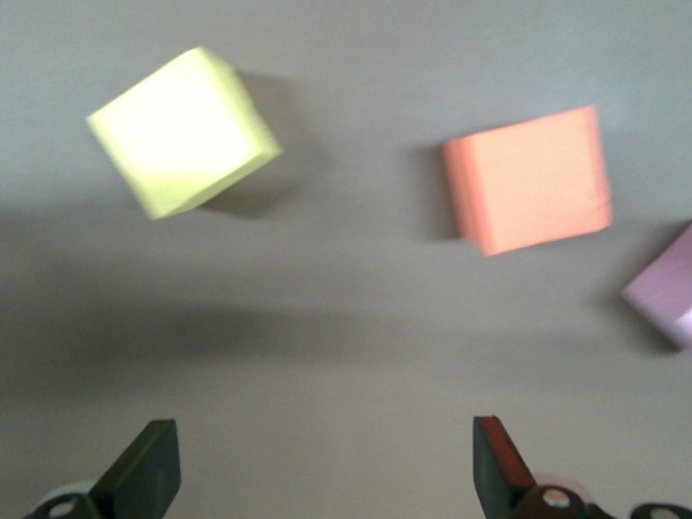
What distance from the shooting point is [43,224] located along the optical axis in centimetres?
31.3

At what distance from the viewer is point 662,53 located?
0.907 feet

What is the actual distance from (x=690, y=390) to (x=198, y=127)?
1.107ft

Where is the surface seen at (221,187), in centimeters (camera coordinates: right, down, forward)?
(-6.9, -4.0, 27.8)

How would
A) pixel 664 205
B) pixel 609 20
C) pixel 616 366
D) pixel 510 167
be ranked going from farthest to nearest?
pixel 616 366 > pixel 664 205 > pixel 609 20 > pixel 510 167

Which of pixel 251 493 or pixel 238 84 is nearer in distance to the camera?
pixel 238 84

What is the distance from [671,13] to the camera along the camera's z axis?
0.272 m

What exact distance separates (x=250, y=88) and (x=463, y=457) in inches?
10.65

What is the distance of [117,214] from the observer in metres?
0.310

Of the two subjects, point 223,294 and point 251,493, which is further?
point 251,493

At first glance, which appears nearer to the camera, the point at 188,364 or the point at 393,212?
the point at 393,212

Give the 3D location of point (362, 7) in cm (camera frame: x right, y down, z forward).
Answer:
(1.0, -14.4, 27.9)

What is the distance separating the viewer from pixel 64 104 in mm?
298

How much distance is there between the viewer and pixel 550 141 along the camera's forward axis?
23.1 cm

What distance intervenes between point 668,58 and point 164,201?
0.952 ft

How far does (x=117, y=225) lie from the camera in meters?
0.311

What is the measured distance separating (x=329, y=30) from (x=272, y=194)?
10.1 centimetres

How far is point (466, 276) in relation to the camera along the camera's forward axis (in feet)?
1.011

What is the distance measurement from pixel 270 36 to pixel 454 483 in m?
0.306

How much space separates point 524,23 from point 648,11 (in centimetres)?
7.1

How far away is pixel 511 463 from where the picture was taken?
0.120 metres

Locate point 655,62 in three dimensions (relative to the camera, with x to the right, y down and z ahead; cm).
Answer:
(17.9, -11.4, 27.8)

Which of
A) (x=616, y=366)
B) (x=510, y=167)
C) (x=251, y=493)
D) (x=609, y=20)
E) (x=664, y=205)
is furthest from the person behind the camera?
(x=251, y=493)
